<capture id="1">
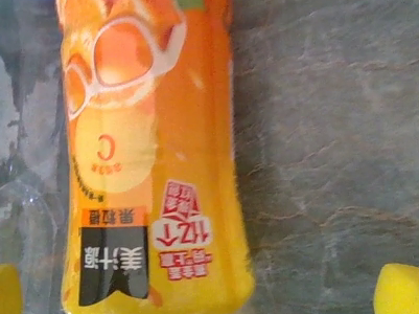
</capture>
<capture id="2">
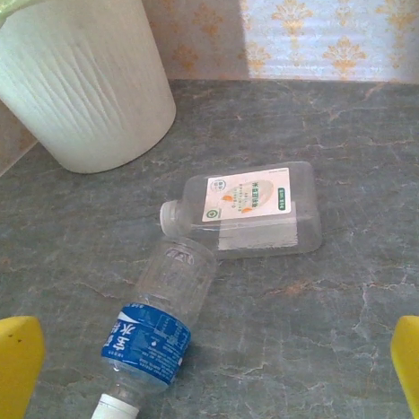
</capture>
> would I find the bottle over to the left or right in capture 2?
left
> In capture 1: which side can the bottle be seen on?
left
